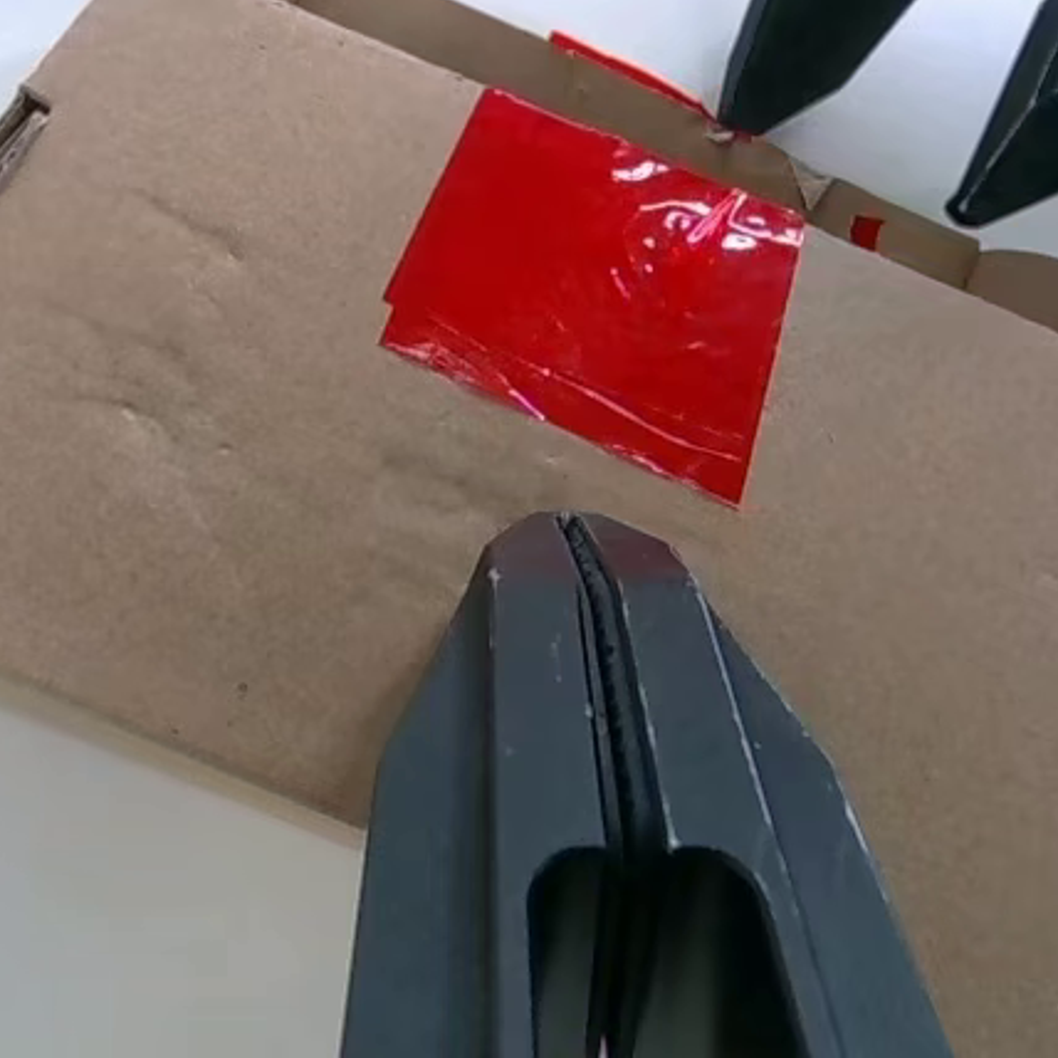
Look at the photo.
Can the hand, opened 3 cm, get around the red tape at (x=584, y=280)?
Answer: No
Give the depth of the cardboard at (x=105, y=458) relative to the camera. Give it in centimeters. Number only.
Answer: 9.8
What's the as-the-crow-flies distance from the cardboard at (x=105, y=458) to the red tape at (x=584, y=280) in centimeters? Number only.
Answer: 5.8
